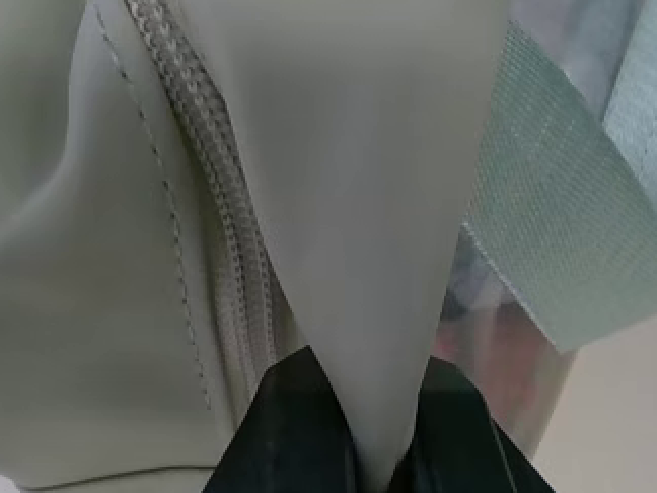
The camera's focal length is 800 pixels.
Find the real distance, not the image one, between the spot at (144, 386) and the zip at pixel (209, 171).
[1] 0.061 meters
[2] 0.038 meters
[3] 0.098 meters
2
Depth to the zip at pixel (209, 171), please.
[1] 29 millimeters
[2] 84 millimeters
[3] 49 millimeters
2
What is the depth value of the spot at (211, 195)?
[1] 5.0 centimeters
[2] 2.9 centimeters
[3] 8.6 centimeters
3
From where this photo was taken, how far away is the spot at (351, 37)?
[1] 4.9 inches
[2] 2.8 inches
2
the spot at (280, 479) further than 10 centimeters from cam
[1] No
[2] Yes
1
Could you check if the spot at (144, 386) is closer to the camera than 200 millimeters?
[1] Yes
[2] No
1
